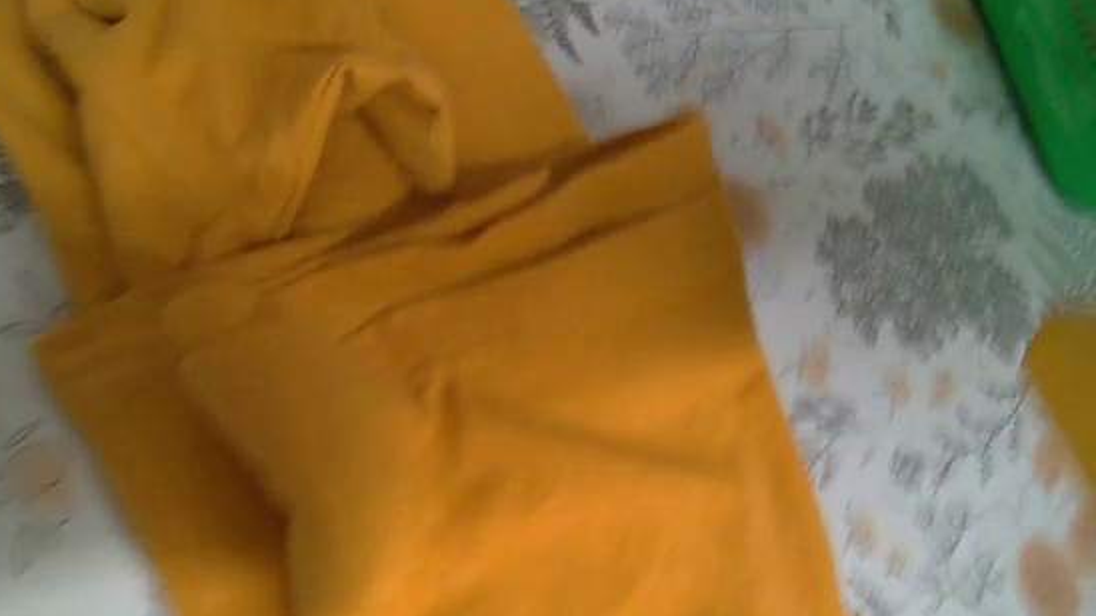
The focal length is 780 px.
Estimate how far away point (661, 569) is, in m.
0.207
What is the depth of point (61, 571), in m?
0.175
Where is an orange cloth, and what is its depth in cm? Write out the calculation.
Location: (453, 469)
Edges: (105, 466), (735, 242)
Apparent size = sqrt((735 - 105)**2 + (466 - 242)**2) = 669 px
True size ~ 17.4 cm
Distance from the camera = focal length * true size / apparent size = 780 * 17.4 / 669 = 20.3 cm
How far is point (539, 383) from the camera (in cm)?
20.8
